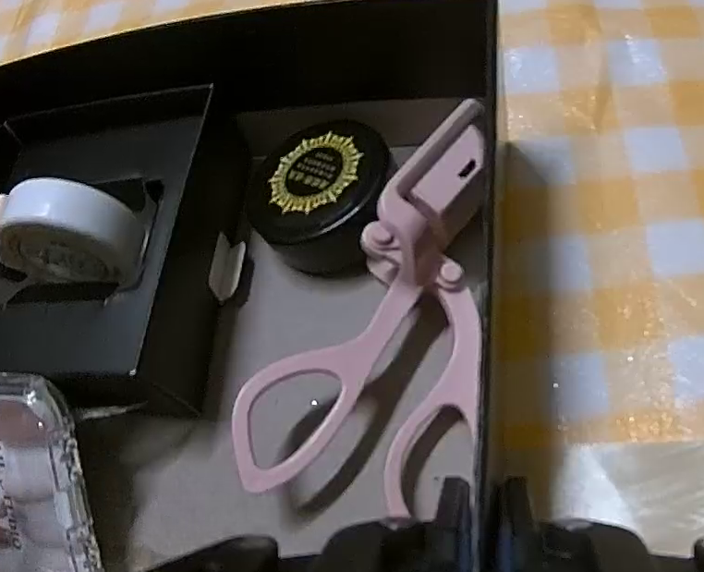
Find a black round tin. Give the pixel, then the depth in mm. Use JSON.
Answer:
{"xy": [317, 191], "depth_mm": 206}

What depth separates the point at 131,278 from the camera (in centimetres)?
20.3

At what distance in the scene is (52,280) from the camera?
212mm

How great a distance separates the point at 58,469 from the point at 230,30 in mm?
137

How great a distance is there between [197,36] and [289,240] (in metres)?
0.07

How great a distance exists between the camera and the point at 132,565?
193 millimetres

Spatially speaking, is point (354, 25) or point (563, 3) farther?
point (563, 3)

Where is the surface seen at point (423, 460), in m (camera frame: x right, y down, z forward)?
(0.019, 0.047, 0.183)

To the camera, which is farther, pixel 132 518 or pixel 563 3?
pixel 563 3

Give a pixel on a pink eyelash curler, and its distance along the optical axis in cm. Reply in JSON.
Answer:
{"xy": [407, 255], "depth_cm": 18.2}

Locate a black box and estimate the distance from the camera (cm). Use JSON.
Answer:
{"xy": [345, 25], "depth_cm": 19.0}

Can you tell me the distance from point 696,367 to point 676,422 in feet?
0.06

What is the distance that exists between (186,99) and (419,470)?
0.454 feet

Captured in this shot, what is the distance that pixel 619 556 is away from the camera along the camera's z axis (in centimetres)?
8.0

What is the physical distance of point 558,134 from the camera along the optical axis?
0.22 m

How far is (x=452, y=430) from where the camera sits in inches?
7.24

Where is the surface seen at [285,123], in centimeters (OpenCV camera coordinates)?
(-2.3, -5.4, 22.6)

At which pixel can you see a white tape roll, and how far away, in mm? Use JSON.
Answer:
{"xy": [58, 228], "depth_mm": 192}

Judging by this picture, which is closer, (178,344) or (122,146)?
(178,344)

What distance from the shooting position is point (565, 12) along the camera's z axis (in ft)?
0.78

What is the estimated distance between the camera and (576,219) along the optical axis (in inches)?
8.05
